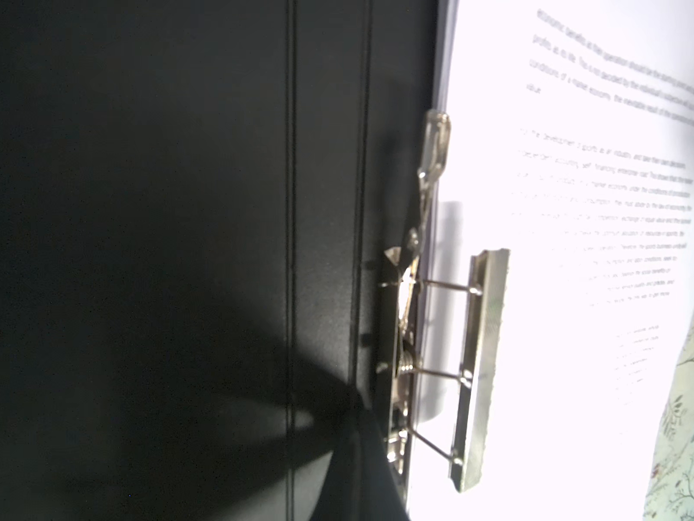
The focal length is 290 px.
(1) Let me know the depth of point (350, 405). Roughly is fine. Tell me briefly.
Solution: Roughly 9 centimetres from the viewpoint.
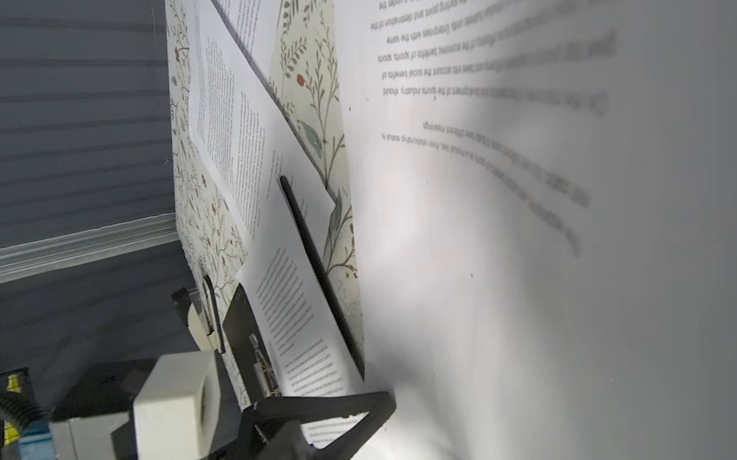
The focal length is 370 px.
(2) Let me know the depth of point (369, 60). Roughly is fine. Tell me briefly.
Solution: Roughly 17 centimetres from the viewpoint.
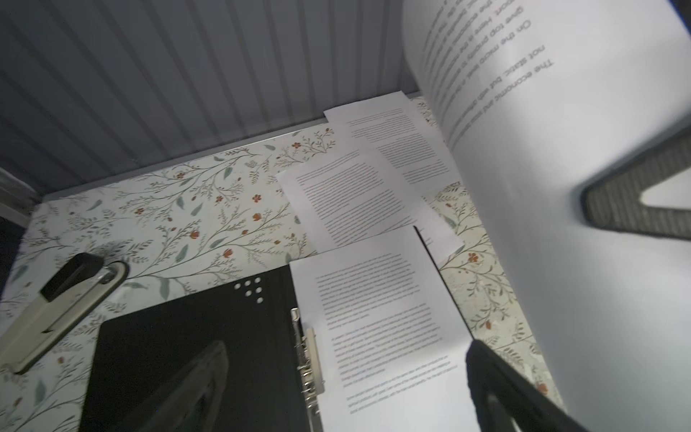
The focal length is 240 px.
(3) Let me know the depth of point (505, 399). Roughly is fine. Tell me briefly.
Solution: Roughly 7 centimetres from the viewpoint.
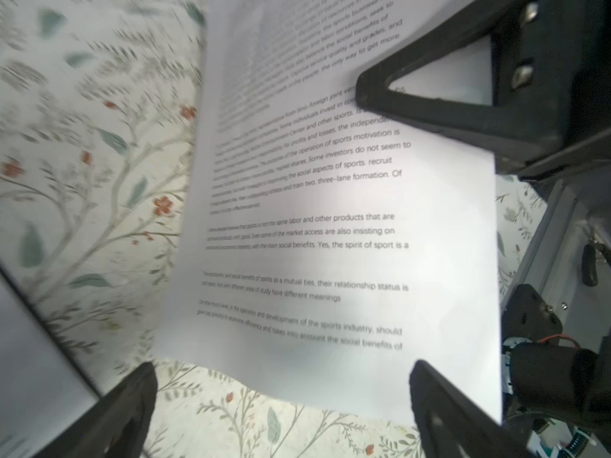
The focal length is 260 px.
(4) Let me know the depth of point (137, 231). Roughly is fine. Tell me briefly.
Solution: Roughly 19 centimetres from the viewpoint.
